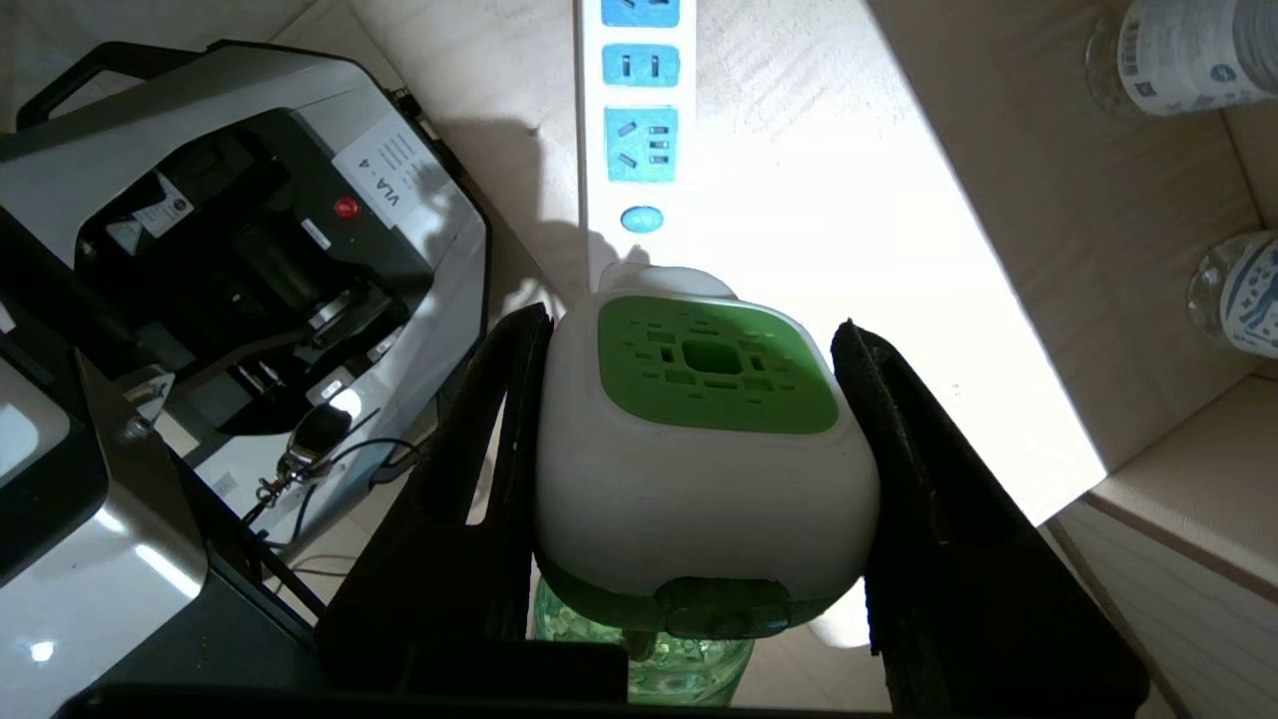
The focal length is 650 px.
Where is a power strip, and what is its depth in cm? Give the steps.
Pixel: (631, 110)
Edge pixels: (578, 145), (687, 145)
Apparent span = 687 - 578 = 109 px
Real span: about 5.1 cm
Depth = focal length * real span / apparent span = 650 * 5.1 / 109 = 30.4 cm
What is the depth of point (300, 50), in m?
0.795
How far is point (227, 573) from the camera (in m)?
0.291
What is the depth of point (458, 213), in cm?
84.2
